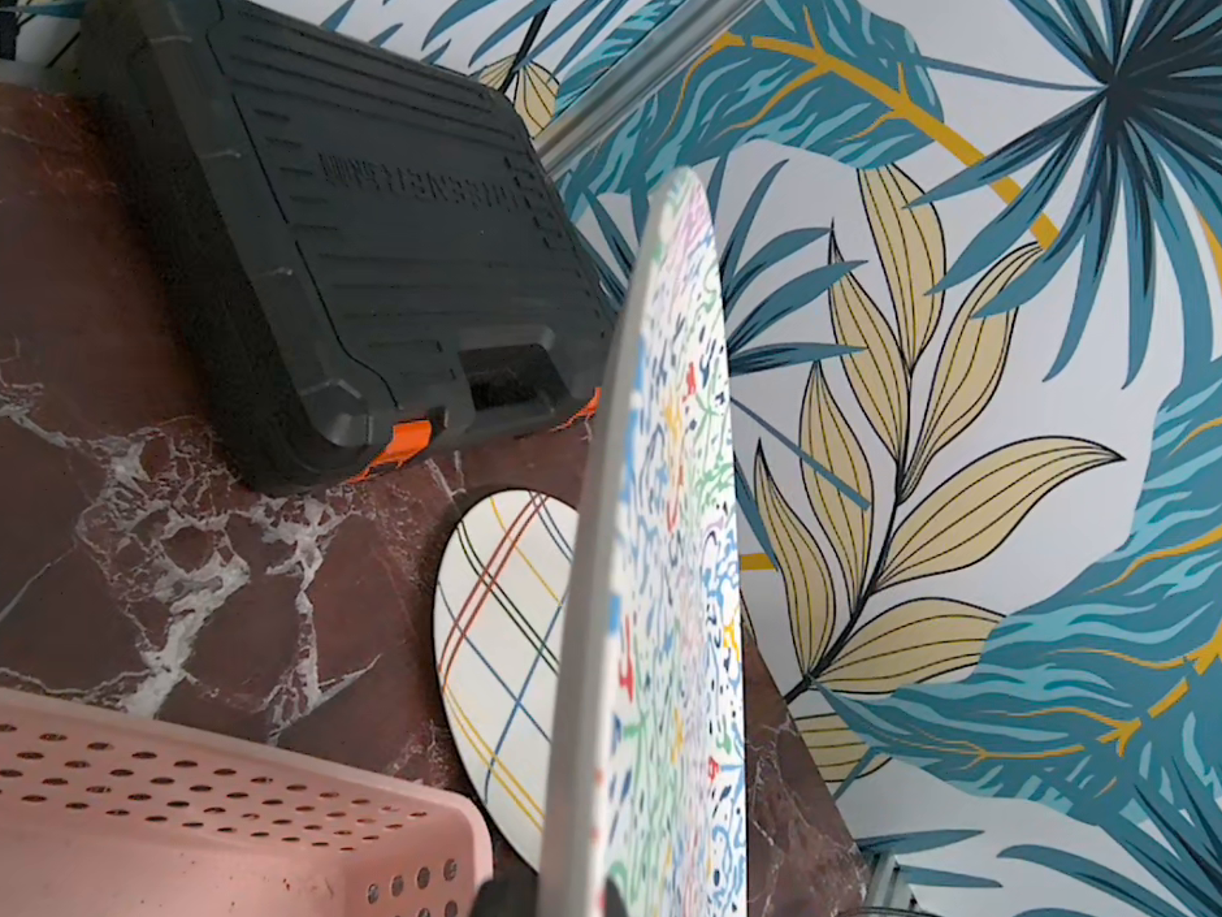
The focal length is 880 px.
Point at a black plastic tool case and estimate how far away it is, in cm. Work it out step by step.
Position in the image: (393, 312)
Endpoints: (268, 9), (446, 449)
Apparent size = sqrt((446 - 268)^2 + (449 - 9)^2) = 475 px
True size: about 27.3 cm
Depth = focal length * true size / apparent size = 880 * 27.3 / 475 = 50.6 cm
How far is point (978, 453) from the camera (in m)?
0.748
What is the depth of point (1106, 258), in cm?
68.6
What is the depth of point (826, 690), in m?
0.846
